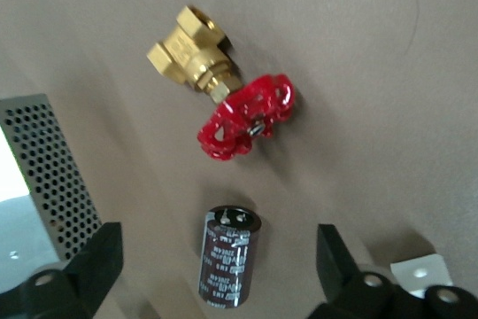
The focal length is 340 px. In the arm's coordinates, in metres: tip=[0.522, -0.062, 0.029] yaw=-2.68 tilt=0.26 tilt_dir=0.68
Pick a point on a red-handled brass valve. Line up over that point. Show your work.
Red-handled brass valve: at (219, 88)
Spot straight below the gripper: (226, 232)
Error right in the picture ≈ -0.001 m
Error up in the picture ≈ 0.073 m
Picture right, in the arm's axes = (cos(yaw), sin(yaw)) = (cos(-2.68), sin(-2.68)) = (-0.895, -0.445)
Picture up, in the arm's axes = (-sin(yaw), cos(yaw)) = (0.445, -0.895)
Move = error right × picture right + error up × picture up = -0.001 × (-0.895, -0.445) + 0.073 × (0.445, -0.895) = (0.033, -0.065) m
Target = tip + move = (0.522, -0.062) + (0.033, -0.065) = (0.555, -0.127) m
Distance to move = √(0.033² + (-0.065)²) = 0.073 m
Lined up already (within 0.02 m)? 0.073 ≥ 0.02, so no
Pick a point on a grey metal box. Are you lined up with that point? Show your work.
Grey metal box: at (18, 173)
Spot straight below the gripper: (226, 232)
Error right in the picture ≈ -0.118 m
Error up in the picture ≈ 0.027 m
Picture right, in the arm's axes = (cos(yaw), sin(yaw)) = (cos(-2.68), sin(-2.68)) = (-0.895, -0.445)
Picture up, in the arm's axes = (-sin(yaw), cos(yaw)) = (0.445, -0.895)
Move = error right × picture right + error up × picture up = -0.118 × (-0.895, -0.445) + 0.027 × (0.445, -0.895) = (0.118, 0.028) m
Target = tip + move = (0.522, -0.062) + (0.118, 0.028) = (0.640, -0.034) m
Distance to move = √(0.118² + 0.028²) = 0.121 m
Lined up (within 0.02 m)? 0.121 ≥ 0.02, so no
